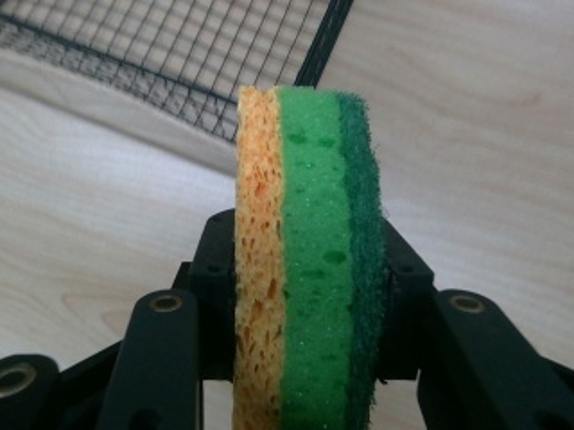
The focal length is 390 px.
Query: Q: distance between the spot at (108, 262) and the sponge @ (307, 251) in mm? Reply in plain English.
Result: The segment joining the spot at (108, 262) and the sponge @ (307, 251) has a length of 202mm.
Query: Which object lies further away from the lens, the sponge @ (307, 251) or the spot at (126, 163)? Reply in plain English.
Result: Of the sponge @ (307, 251) and the spot at (126, 163), the camera is farther from the spot at (126, 163).
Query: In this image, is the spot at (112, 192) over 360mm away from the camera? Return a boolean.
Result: false
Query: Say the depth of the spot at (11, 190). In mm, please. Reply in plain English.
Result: Looking through the camera, the spot at (11, 190) is about 240mm away.
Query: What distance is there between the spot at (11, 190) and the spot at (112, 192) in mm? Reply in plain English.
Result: The distance from the spot at (11, 190) to the spot at (112, 192) is 67mm.
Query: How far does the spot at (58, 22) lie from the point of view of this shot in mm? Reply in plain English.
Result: The spot at (58, 22) has a depth from the camera of 259mm.
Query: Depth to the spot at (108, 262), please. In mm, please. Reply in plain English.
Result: Seen from the camera, the spot at (108, 262) lies at a depth of 233mm.
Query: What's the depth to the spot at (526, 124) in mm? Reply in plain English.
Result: Measured from the camera, the spot at (526, 124) is 250mm away.
